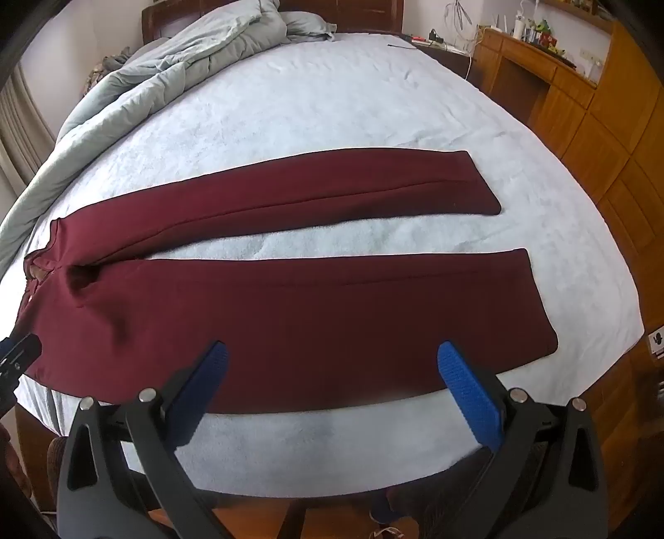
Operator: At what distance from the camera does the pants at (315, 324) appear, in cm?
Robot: Around 22.1 centimeters.
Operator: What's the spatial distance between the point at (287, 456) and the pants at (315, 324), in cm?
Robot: I'd say 12.1 centimeters.
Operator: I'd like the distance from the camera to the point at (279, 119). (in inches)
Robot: 17.5 inches, roughly.
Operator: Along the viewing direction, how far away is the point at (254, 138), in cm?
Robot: Close to 40.9 centimeters.
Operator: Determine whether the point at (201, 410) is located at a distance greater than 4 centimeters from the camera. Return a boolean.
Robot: true
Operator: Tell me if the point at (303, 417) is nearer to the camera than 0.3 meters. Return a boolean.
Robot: true
